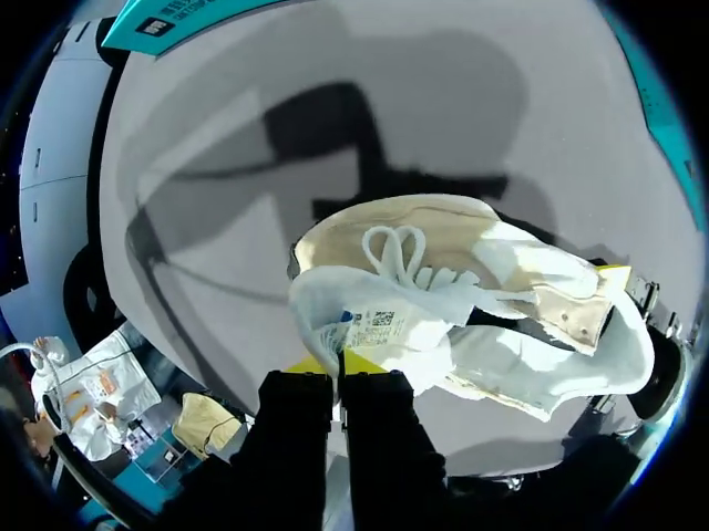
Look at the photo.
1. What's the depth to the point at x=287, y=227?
about 0.202 metres
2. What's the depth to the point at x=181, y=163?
about 0.219 metres
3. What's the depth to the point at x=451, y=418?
about 0.215 metres
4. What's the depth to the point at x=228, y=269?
about 0.237 metres
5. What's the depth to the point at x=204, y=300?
about 0.265 metres
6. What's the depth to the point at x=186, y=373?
about 0.359 metres
